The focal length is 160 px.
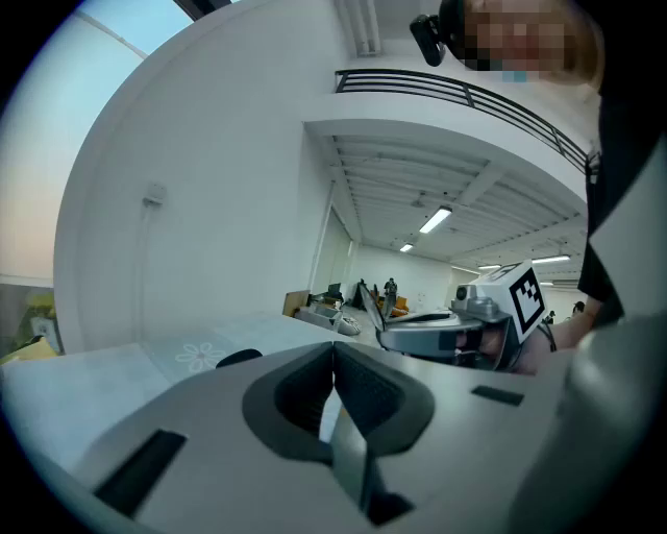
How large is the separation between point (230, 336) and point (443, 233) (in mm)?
3589

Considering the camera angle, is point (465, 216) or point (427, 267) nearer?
point (465, 216)

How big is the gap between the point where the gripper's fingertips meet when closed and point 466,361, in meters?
0.152

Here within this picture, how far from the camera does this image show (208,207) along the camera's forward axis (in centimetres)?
62.7

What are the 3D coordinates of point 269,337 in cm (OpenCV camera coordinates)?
(-27.3, 30.1, 60.6)

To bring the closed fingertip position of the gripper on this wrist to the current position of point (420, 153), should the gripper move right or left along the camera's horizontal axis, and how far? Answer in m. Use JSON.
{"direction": "right", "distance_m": 0.905}

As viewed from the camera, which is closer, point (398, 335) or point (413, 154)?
point (398, 335)

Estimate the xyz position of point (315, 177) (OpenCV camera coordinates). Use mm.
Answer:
(-200, -956, 1559)

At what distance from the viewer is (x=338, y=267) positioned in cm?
366.7

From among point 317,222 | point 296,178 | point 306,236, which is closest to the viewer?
point 296,178

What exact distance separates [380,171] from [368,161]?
0.224m

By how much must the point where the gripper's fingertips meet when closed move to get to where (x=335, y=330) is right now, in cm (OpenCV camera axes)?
(0.6, 70.6, 168.5)

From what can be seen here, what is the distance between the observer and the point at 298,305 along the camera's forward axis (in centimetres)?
180.6

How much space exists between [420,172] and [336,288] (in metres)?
2.978

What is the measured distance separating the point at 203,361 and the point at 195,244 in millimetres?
544

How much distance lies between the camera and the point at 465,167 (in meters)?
1.225

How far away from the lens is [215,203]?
25.75 inches

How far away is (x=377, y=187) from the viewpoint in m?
2.130

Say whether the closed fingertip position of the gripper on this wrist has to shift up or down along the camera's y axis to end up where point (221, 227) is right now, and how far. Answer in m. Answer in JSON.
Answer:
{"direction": "up", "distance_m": 0.260}

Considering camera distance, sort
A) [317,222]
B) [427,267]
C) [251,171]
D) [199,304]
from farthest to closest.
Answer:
[427,267] → [317,222] → [251,171] → [199,304]

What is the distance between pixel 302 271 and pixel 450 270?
4206 mm

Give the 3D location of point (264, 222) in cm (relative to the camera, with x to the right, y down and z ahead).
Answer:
(-49.2, -31.0, 103.9)

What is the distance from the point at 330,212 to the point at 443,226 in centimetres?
210.9

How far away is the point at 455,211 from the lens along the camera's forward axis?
198.9 centimetres

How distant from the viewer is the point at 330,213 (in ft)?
8.414

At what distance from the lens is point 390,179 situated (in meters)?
1.891

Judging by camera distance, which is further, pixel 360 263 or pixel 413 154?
pixel 360 263
